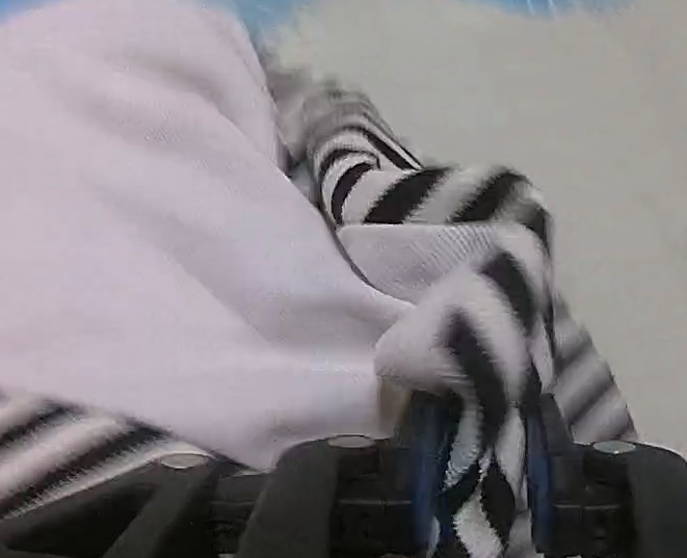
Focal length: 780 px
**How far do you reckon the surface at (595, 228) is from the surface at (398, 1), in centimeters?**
18.4

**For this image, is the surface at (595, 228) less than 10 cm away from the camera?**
no

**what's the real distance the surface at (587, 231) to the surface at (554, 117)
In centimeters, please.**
7.8

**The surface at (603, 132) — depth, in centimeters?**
37.4

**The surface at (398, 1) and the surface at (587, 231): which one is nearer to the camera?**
surface at (587, 231)

